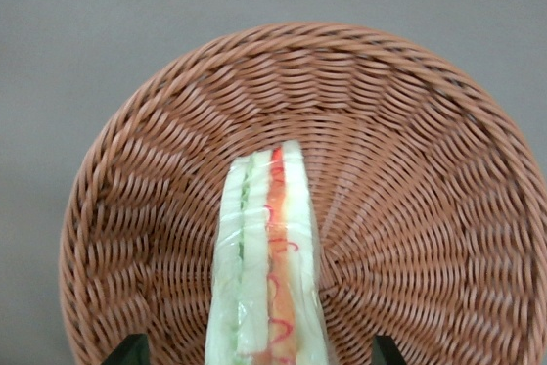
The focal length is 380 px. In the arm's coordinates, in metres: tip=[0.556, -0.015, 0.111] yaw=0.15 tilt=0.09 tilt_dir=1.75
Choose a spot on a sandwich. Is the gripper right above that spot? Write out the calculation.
Sandwich: at (266, 273)
Where the gripper would land: (263, 340)
Offset right in the image ≈ 0.001 m
Offset up in the image ≈ 0.028 m
Image right, in the arm's axes = (cos(yaw), sin(yaw)) = (cos(0.15), sin(0.15)) = (0.989, 0.149)
Image up, in the arm's axes = (-sin(yaw), cos(yaw)) = (-0.149, 0.989)
Move = offset right × image right + offset up × image up = 0.001 × (0.989, 0.149) + 0.028 × (-0.149, 0.989) = (-0.003, 0.028) m
New position = tip + move = (0.556, -0.015) + (-0.003, 0.028) = (0.553, 0.013) m
Distance to move = √((-0.003)² + 0.028²) = 0.028 m
Lined up (within 0.02 m)? 0.028 ≥ 0.02, so no
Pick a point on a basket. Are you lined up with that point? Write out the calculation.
Basket: at (445, 224)
Where the gripper would land: (263, 340)
Offset right in the image ≈ 0.117 m
Offset up in the image ≈ 0.041 m
Image right, in the arm's axes = (cos(yaw), sin(yaw)) = (cos(0.15), sin(0.15)) = (0.989, 0.149)
Image up, in the arm's axes = (-sin(yaw), cos(yaw)) = (-0.149, 0.989)
Move = offset right × image right + offset up × image up = 0.117 × (0.989, 0.149) + 0.041 × (-0.149, 0.989) = (0.110, 0.058) m
New position = tip + move = (0.556, -0.015) + (0.110, 0.058) = (0.666, 0.043) m
Distance to move = √(0.110² + 0.058²) = 0.124 m
Lined up (within 0.02 m)? 0.124 ≥ 0.02, so no
